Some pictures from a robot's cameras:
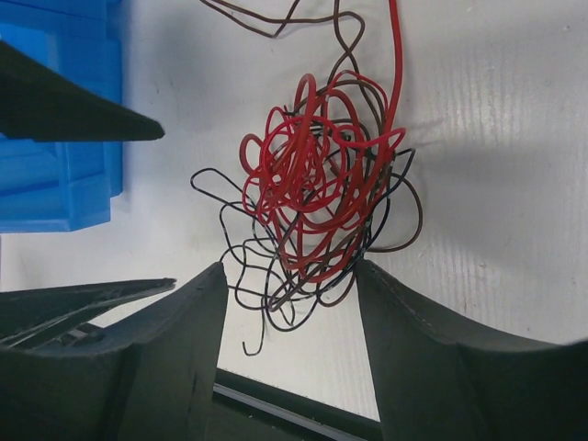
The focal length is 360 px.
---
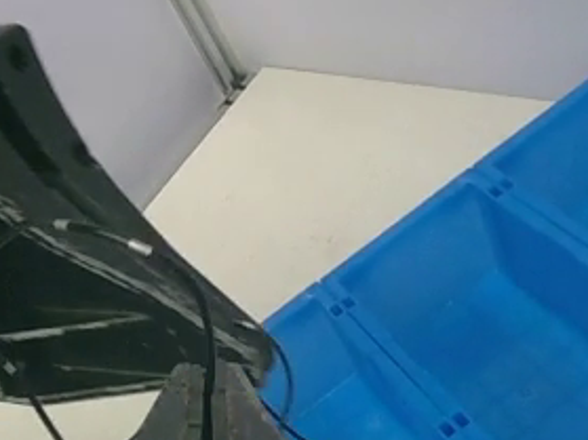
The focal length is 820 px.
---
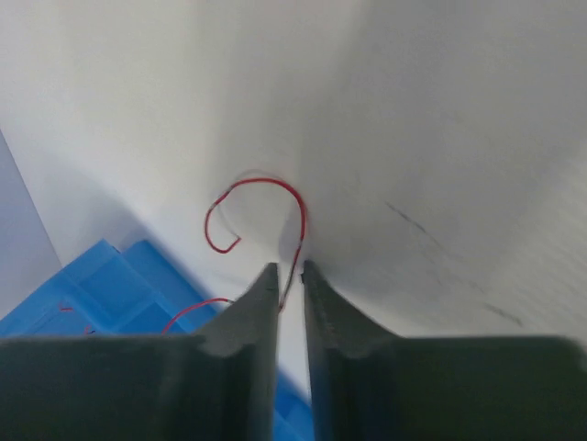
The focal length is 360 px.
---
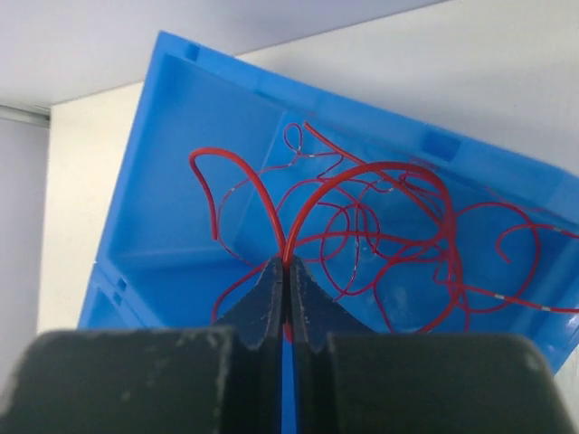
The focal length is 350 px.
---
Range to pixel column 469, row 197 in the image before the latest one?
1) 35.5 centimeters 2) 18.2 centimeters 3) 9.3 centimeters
3)
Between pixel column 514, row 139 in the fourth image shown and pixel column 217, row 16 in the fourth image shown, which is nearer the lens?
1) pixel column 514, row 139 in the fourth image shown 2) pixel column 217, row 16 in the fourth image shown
1)
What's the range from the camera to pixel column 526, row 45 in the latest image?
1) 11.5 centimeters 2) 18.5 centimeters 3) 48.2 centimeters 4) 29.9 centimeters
2)
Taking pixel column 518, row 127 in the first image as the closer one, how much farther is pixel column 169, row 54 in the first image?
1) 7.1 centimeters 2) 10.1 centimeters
2)
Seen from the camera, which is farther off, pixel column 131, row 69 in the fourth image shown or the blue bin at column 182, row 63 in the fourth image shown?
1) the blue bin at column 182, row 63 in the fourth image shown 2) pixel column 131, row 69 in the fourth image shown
2)
